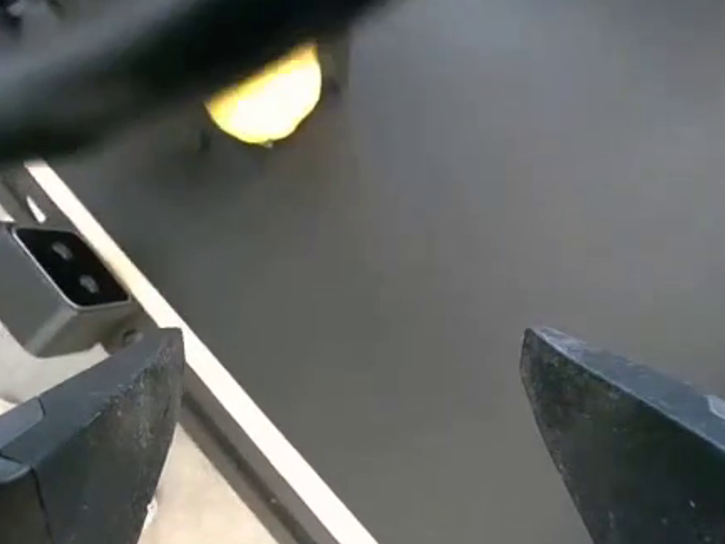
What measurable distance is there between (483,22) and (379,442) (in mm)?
195

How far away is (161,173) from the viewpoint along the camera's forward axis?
0.830 ft

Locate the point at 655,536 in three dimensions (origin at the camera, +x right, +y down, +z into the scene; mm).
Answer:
(39, 36, 77)

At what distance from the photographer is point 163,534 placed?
247mm

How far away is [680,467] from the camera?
0.236 ft

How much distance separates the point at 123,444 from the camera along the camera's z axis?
0.248ft

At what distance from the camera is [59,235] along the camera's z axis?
22.3cm

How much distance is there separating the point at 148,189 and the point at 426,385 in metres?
0.16

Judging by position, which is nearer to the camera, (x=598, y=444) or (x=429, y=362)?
(x=598, y=444)

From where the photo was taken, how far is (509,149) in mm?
248

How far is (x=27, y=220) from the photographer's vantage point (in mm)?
252

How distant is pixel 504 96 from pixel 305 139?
0.300 feet

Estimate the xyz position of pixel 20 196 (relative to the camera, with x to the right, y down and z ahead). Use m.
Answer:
(-0.167, -0.037, 0.252)

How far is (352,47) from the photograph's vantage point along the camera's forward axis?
25.3cm

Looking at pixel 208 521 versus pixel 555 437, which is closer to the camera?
pixel 555 437

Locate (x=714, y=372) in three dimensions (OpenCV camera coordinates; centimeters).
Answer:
(14.7, 4.2, 24.0)

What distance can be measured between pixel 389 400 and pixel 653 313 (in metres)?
0.12

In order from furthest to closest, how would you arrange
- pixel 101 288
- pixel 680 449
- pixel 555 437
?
pixel 101 288 > pixel 555 437 > pixel 680 449

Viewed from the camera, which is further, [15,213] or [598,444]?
[15,213]

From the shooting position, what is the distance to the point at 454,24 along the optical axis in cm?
25.1

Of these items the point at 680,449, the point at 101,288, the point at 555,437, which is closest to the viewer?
the point at 680,449

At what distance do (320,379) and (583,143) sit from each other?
15.7cm

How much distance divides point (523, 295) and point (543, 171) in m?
0.06
